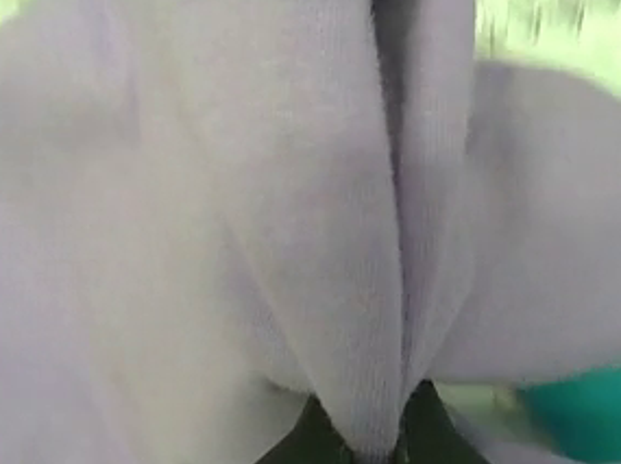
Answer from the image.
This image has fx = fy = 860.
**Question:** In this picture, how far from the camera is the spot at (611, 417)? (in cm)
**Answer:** That's 25.2 cm.

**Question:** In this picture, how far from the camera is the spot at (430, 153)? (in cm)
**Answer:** That's 10.9 cm.

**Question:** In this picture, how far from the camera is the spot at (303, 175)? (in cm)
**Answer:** That's 11.1 cm.

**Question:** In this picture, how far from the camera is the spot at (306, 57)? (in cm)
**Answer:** That's 11.1 cm.

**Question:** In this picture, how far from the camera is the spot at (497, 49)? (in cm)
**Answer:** That's 29.0 cm.

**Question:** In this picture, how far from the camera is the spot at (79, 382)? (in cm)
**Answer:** That's 26.4 cm.

